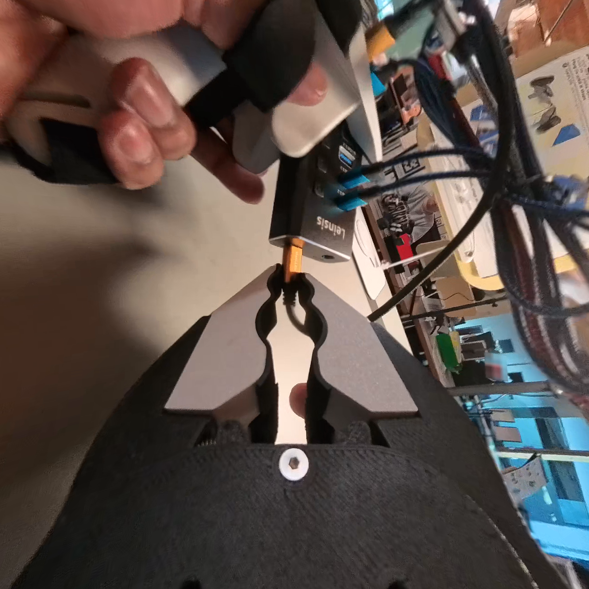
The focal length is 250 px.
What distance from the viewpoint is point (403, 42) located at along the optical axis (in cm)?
14.4

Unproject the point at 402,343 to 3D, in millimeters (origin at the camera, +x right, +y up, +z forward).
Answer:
(237, -107, 543)

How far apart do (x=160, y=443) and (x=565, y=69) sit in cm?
64.9

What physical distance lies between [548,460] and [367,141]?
301.30 inches

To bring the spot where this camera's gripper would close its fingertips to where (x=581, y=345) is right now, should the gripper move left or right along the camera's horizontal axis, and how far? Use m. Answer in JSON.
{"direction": "right", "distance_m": 0.112}

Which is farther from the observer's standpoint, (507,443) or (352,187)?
(507,443)

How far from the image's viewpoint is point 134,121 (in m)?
0.079

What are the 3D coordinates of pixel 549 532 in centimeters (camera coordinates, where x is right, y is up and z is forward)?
(465.6, -433.7, 450.5)

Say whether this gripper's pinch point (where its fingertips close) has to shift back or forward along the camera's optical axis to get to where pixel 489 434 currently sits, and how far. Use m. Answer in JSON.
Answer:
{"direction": "forward", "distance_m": 4.154}

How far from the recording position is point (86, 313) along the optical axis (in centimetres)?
10.2

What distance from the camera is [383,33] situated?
0.126 meters

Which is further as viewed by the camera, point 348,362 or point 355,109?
point 355,109

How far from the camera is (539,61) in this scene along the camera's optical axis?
1.230 feet

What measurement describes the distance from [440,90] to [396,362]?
128 millimetres

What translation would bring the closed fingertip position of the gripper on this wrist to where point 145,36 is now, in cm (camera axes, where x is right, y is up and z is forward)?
(-4.7, 7.0, -7.3)

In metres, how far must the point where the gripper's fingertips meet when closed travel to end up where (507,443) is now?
7.033

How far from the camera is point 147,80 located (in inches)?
2.94

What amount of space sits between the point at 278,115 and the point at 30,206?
10.6 centimetres

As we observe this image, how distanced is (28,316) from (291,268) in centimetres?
10.4

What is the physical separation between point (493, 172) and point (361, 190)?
0.182ft

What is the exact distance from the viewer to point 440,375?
1.711 m

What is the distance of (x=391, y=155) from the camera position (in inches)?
181.37

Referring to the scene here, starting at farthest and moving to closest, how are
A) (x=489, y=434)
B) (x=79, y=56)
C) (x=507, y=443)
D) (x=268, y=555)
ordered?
(x=507, y=443) > (x=489, y=434) > (x=79, y=56) > (x=268, y=555)

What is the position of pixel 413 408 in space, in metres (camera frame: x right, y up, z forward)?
(0.032, -0.031, 0.066)

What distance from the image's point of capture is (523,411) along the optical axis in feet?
15.913

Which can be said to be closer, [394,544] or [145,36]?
[394,544]

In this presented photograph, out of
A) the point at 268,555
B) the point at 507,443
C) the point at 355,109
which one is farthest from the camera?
the point at 507,443
